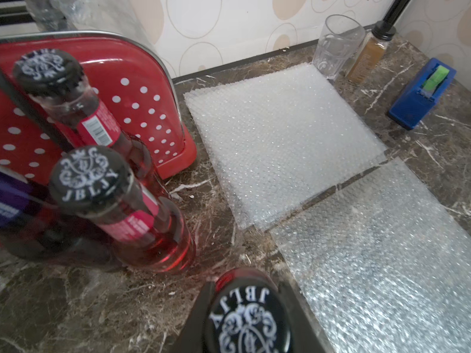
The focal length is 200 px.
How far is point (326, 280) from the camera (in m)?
0.28
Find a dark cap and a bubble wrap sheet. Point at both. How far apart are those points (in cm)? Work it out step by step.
Dark cap: pixel (48, 72), depth ~ 9.6 cm
Bubble wrap sheet: pixel (406, 290), depth ~ 28.6 cm
Difference in the image plane ~ 38.1 cm
Depth difference = 28.6 - 9.6 = 19.0 cm
Distance = sqrt(difference in the image plane**2 + depth difference**2) = sqrt(38.1**2 + 19.0**2) = 42.6 cm
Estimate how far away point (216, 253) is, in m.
0.27
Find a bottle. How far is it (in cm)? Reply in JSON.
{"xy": [96, 190], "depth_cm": 7.6}
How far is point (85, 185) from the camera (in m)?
0.08
